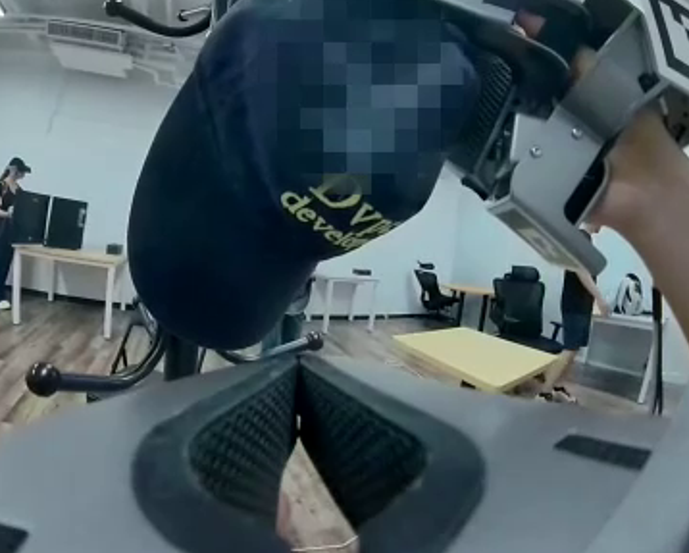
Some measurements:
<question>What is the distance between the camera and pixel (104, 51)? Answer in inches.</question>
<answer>67.9 inches.</answer>
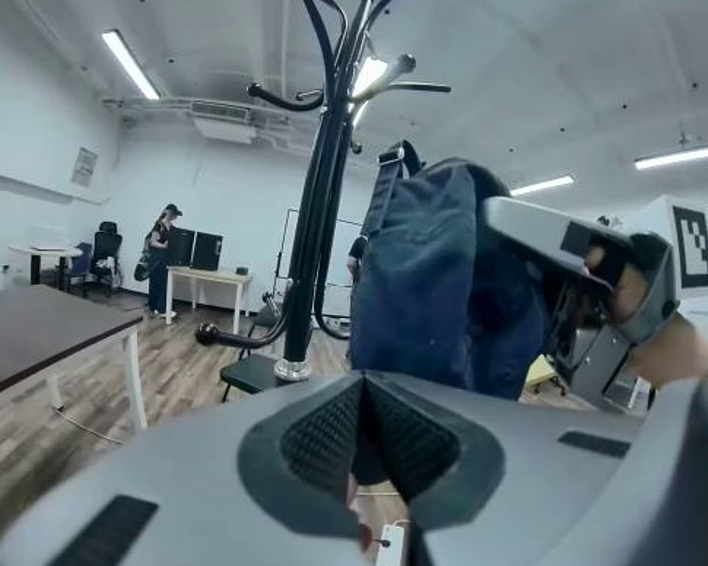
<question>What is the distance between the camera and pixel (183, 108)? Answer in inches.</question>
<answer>86.6 inches.</answer>
